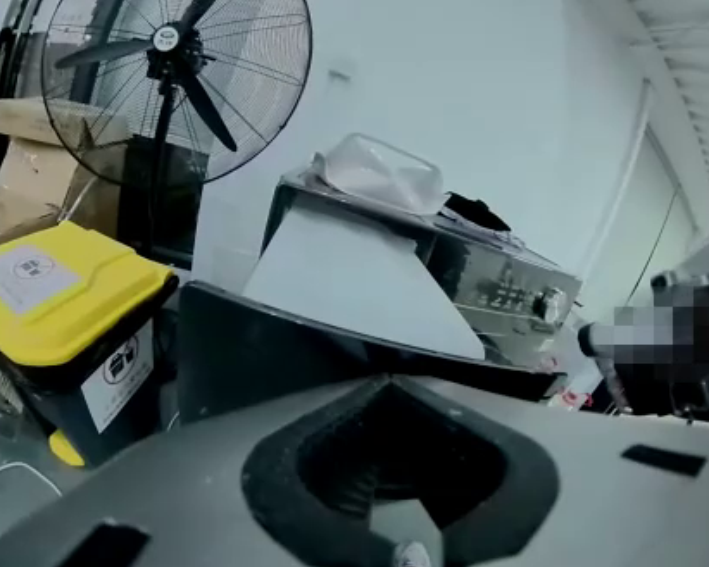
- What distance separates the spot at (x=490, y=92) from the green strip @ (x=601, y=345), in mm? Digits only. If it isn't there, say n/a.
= n/a
- Tell me if the spot at (x=290, y=88) is nearer to the camera than 400 mm.
= no
- Between the spot at (x=175, y=154) and the spot at (x=370, y=267), which is further from where the shot was taken?
= spot at (x=175, y=154)
